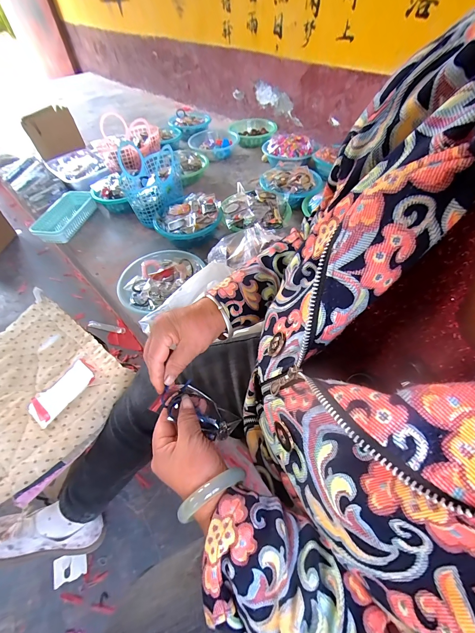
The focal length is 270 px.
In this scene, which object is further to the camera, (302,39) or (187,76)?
(187,76)

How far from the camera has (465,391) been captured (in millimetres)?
117

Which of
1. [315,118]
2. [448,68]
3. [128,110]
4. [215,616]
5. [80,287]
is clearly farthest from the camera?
[128,110]

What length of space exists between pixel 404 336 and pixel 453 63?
165 mm

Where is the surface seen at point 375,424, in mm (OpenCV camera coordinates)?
(61, 48, 121)

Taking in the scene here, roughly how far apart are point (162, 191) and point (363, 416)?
1.014 meters

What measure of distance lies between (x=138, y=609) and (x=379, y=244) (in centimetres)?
35.2

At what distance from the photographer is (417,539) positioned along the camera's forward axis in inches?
5.65

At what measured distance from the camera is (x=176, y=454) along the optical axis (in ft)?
0.911

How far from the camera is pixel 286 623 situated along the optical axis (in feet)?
0.633

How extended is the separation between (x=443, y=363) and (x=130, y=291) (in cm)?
73.4

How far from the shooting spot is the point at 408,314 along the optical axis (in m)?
0.166

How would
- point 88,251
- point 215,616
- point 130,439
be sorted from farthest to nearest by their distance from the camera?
point 88,251 > point 130,439 > point 215,616

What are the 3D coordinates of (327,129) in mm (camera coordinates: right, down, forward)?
(418, -874, 1281)

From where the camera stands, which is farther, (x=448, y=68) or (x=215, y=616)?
(x=215, y=616)

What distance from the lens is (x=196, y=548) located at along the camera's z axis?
0.966 ft

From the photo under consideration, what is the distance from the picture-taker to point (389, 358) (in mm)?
174

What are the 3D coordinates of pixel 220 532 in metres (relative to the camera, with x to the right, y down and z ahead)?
(-0.015, 0.185, 0.235)

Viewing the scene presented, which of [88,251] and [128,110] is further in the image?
[128,110]

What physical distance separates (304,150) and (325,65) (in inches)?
12.87

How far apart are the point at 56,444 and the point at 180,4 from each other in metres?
2.130

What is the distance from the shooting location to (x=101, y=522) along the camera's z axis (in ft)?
1.969

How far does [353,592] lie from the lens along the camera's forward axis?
196 mm
